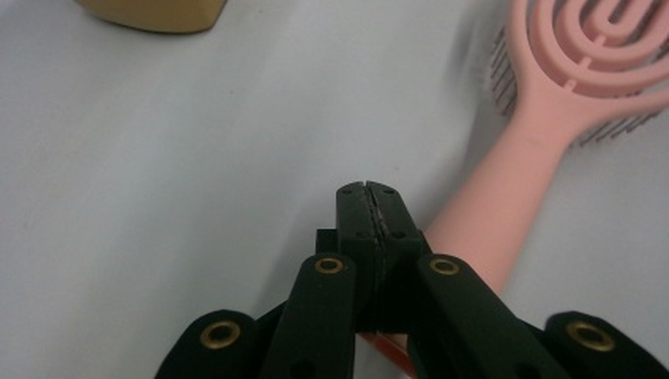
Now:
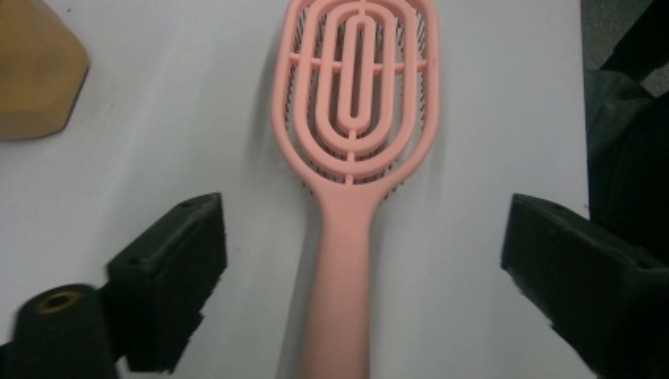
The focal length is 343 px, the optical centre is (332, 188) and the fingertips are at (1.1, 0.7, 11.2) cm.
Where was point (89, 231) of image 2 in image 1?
[230, 130]
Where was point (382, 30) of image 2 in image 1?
out of view
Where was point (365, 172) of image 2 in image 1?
[593, 84]
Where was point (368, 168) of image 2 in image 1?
[600, 81]
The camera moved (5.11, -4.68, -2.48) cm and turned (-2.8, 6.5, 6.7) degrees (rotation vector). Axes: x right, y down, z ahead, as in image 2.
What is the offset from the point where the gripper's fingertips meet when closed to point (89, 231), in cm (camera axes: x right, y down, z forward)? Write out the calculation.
In image 1: (230, 130)
Lens distortion: small
With the camera's turn undone = (230, 130) rotated by (2.8, -6.5, -6.7) degrees = (177, 125)
Parallax in y = 125 − 231 = -106 px
Pixels from centre = 125 − 188 = -63 px
Depth = (focal length × move down − pixels from centre × move ahead) ÷ parallax = (343 × (-4.68) − (-63) × (-2.48)) ÷ (-106) = (-1605.24 − 156.24) ÷ (-106) = -1761.48 ÷ (-106) = 16.6 cm
Right of the camera ≈ -11.9 cm
Down from the camera ≈ 2.1 cm
Offset = (right, down, depth) − fingertips = (-11.9, 2.1, 16.6) − (1.1, 0.7, 11.2) = (-13.0, 1.4, 5.4) cm
Between the fingers? no
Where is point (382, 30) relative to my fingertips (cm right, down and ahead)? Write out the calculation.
In image 1: out of view, so can't triangulate
Depth ≈ 16.1 cm
Right of the camera = (x − centre x) × depth ÷ focal length = (382 − 332) × 16.1 ÷ 343 = 2.3 cm
Down from the camera = (y − centre y) × depth ÷ focal length = (30 − 188) × 16.1 ÷ 343 = -7.4 cm
Offset = (right, down, depth) − fingertips = (2.3, -7.4, 16.1) − (1.1, 0.7, 11.2) = (1.2, -8.1, 4.9) cm
Between the fingers? no
